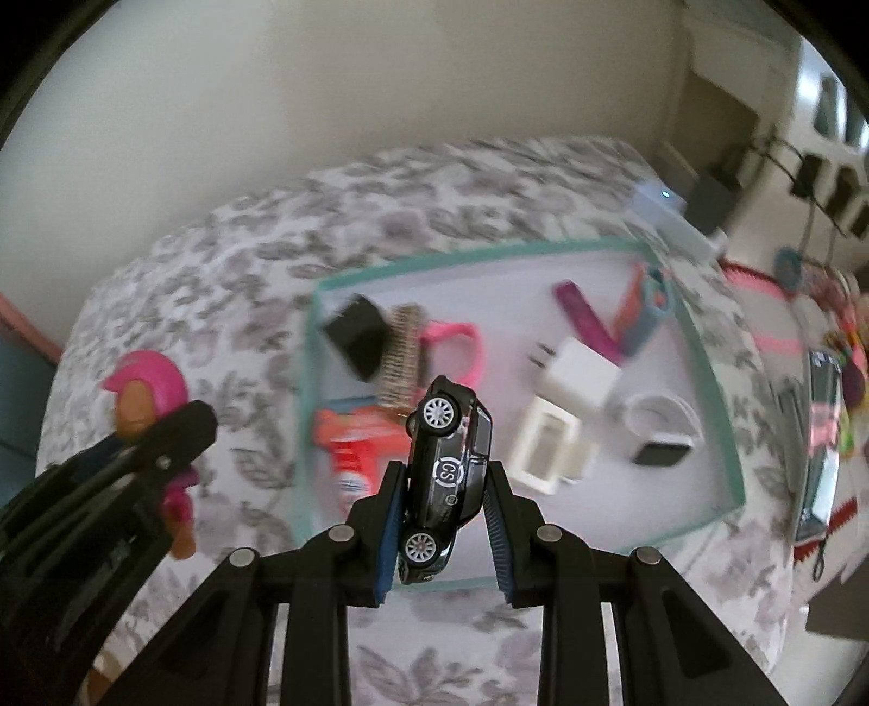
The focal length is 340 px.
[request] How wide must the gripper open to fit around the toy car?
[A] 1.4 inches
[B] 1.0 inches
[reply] B
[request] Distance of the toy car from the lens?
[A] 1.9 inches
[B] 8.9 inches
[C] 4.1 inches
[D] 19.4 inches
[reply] C
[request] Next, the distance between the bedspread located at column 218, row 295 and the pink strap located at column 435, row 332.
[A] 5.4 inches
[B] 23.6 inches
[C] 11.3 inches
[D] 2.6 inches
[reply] C
